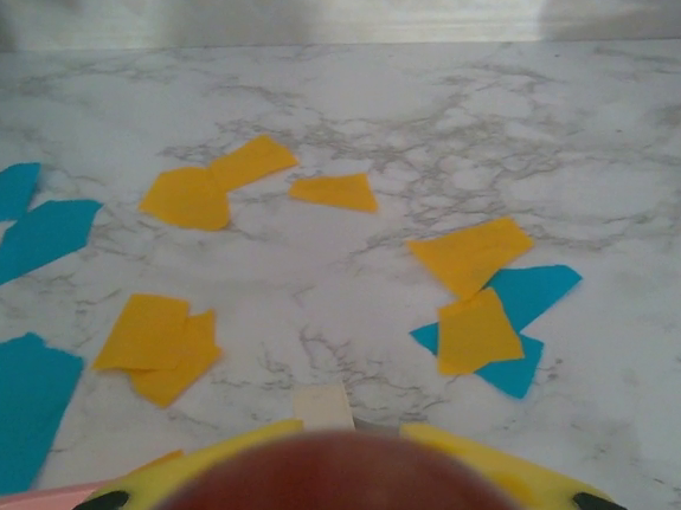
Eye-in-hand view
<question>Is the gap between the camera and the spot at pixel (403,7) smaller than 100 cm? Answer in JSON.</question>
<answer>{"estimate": true}</answer>
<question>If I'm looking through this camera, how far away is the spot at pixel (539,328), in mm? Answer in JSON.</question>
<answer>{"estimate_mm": 266}</answer>
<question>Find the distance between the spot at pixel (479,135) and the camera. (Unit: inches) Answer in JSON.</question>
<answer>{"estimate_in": 14.8}</answer>
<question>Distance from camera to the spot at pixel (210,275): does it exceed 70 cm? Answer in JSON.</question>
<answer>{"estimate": false}</answer>
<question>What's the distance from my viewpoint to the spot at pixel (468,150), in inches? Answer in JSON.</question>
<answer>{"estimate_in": 14.4}</answer>
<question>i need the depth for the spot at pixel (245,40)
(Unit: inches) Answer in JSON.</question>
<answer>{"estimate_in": 19.1}</answer>
